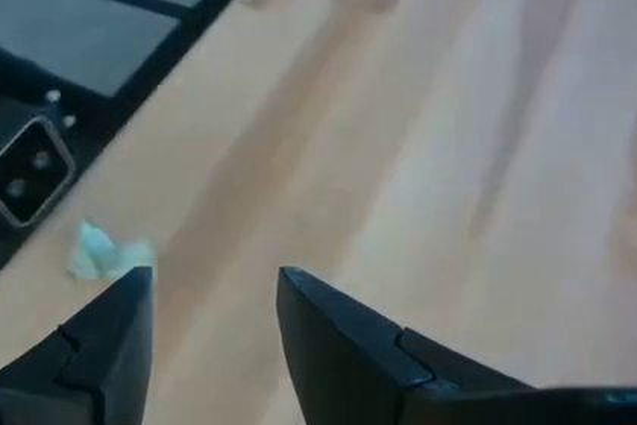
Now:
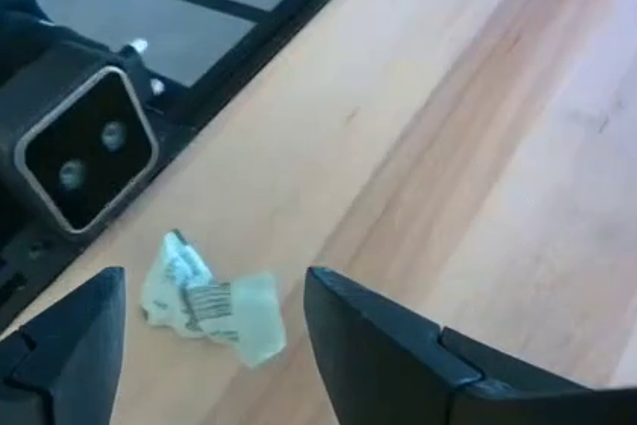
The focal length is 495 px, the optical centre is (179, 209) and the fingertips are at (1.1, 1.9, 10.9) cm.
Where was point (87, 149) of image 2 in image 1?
[25, 170]
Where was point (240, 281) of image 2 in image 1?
[128, 244]
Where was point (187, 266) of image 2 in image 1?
[97, 241]
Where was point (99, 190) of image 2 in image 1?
[35, 196]
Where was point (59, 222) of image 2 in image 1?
[10, 220]
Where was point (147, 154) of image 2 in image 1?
[65, 170]
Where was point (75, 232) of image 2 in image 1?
[21, 226]
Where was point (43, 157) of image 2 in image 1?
out of view
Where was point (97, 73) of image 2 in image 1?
[27, 123]
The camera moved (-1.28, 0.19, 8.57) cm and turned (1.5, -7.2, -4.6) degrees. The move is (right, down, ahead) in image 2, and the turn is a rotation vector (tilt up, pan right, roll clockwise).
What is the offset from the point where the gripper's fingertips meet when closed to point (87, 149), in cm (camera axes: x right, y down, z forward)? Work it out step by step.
Same point in image 1: (25, 170)
Lens distortion: small
Without the rotation = (25, 170) rotated by (-1.5, 7.2, 4.6) degrees = (94, 175)
Shift in y = 175 - 149 = 26 px
Pixels from centre = 175 - 209 = -34 px
Depth = (focal length * move down - pixels from centre * move ahead) / shift = (495 * 0.19 - (-34) * 8.57) / 26 = (94.05 - (-291.38)) / 26 = 385.43 / 26 = 14.8 cm
Right of the camera = (x - centre x) * depth / focal length = (87 - 179) * 14.8 / 495 = -2.8 cm
Down from the camera = (y - centre y) * depth / focal length = (149 - 209) * 14.8 / 495 = -1.8 cm
Offset = (right, down, depth) - fingertips = (-2.8, -1.8, 14.8) - (1.1, 1.9, 10.9) = (-3.9, -3.7, 3.9) cm
Would closing now pinch that exact spot? no
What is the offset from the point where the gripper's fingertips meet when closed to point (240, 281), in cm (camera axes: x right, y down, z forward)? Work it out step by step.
Same point in image 1: (128, 244)
Lens distortion: small
Without the rotation = (128, 244) rotated by (-1.5, 7.2, 4.6) degrees = (187, 255)
Shift in x = 187 - 240 = -53 px
Pixels from centre = 187 - 179 = 8 px
Depth = (focal length * move right - pixels from centre * move ahead) / shift = (495 * (-1.28) - 8 * 8.57) / (-53) = (-633.6 - 68.56) / (-53) = -702.16 / (-53) = 13.2 cm
Right of the camera = (x - centre x) * depth / focal length = (240 - 179) * 13.2 / 495 = 1.6 cm
Down from the camera = (y - centre y) * depth / focal length = (281 - 209) * 13.2 / 495 = 1.9 cm
Offset = (right, down, depth) - fingertips = (1.6, 1.9, 13.2) - (1.1, 1.9, 10.9) = (0.5, 0.0, 2.3) cm
Would closing now pinch that exact spot? no
